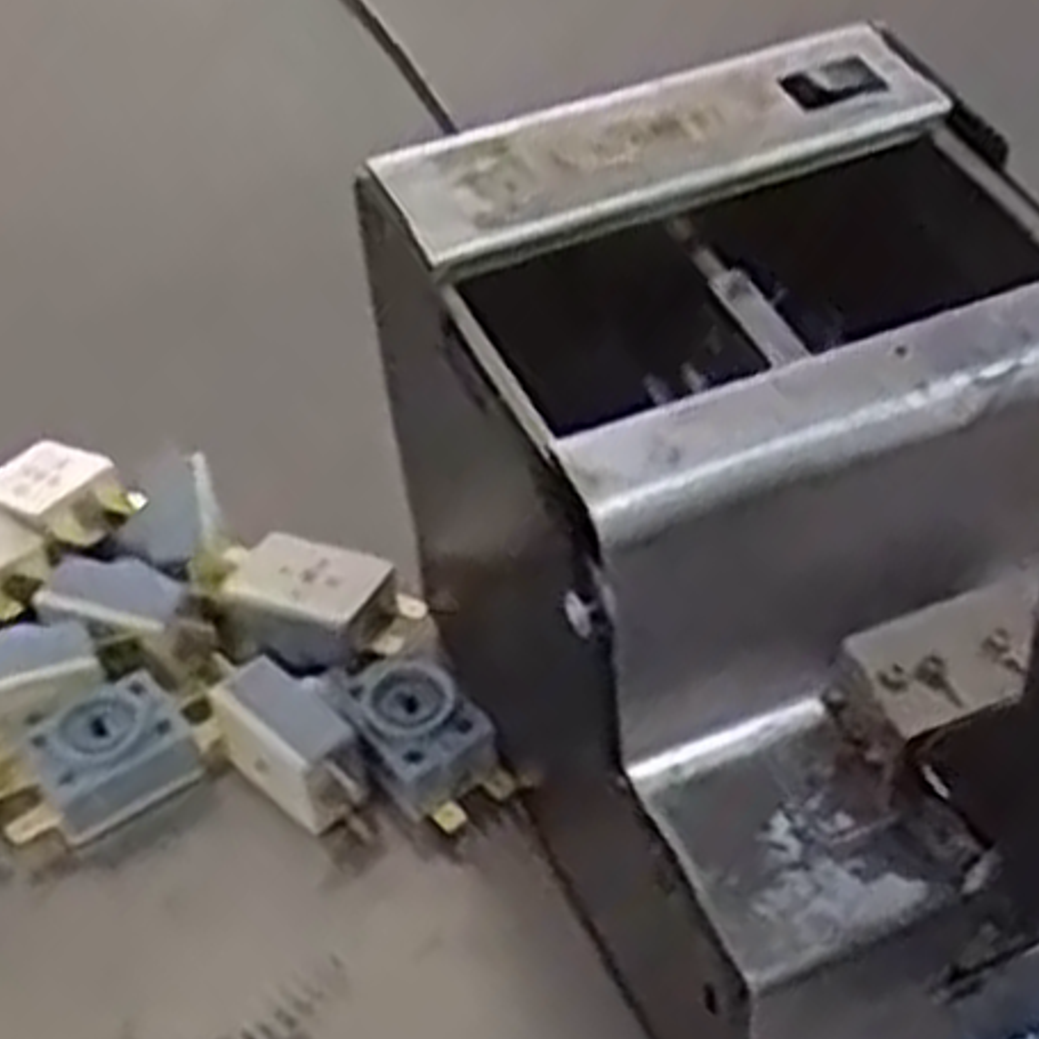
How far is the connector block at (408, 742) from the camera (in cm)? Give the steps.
Opposite edges: (358, 670), (453, 828)
Actual size ≈ 4.5 cm
Apparent size = sqrt((453 - 358)^2 + (828 - 670)^2) = 184 px
Focal length ≈ 1790 px
Depth = focal length * actual size / apparent size = 1790 * 4.5 / 184 = 43.8 cm
